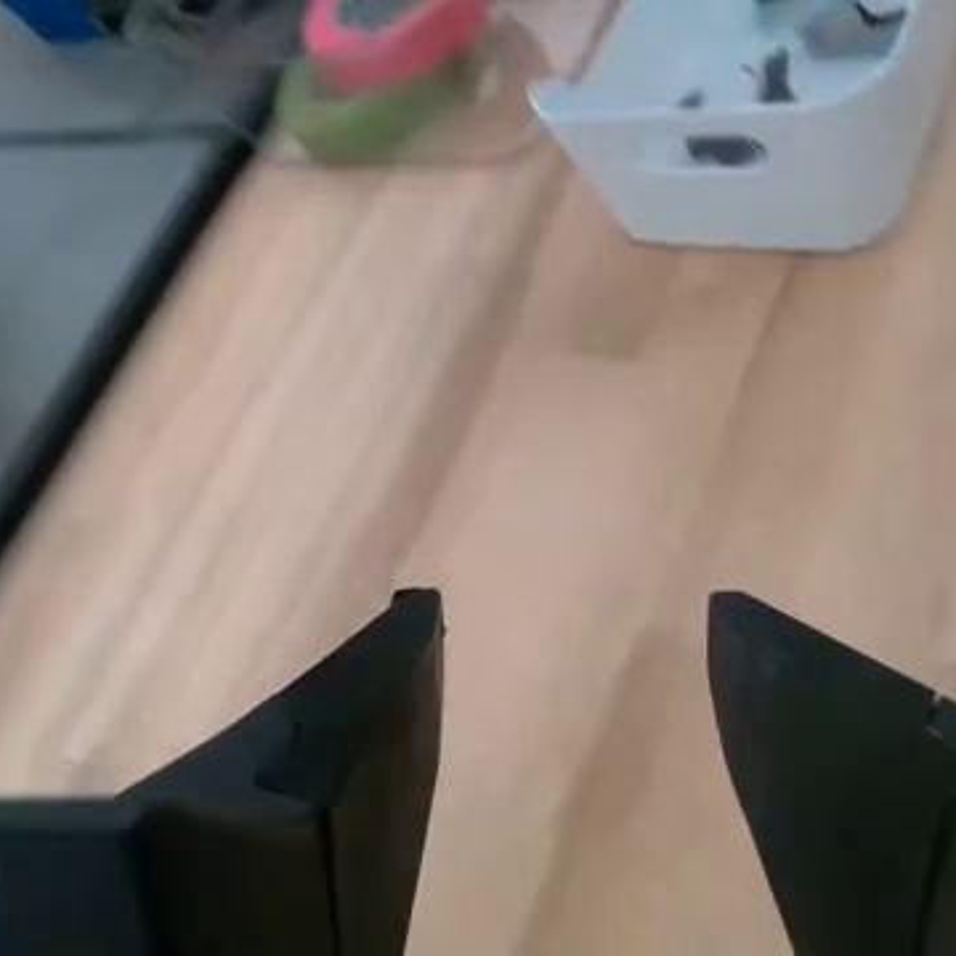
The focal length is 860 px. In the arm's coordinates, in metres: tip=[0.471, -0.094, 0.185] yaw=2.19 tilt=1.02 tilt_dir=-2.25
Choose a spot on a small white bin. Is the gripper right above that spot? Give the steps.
Small white bin: at (742, 123)
Spot straight below the gripper: (797, 887)
Error right in the image ~ 0.037 m, ignoring height (the point only appears left of the landing spot because of the viewpoint)
Error up in the image ~ 0.219 m
Image right, in the arm's axes = (cos(yaw), sin(yaw)) = (cos(2.19), sin(2.19)) = (-0.580, 0.814)
Image up, in the arm's axes = (-sin(yaw), cos(yaw)) = (-0.814, -0.580)
Move = error right * image right + error up * image up = 0.037 * (-0.580, 0.814) + 0.219 * (-0.814, -0.580) = (-0.200, -0.097) m
New position = tip + move = (0.471, -0.094) + (-0.200, -0.097) = (0.271, -0.191) m
Length of the move = sqrt((-0.200)**2 + (-0.097)**2) = 0.222 m
Lined up (within 0.02 m)? 0.222 >= 0.02, so no
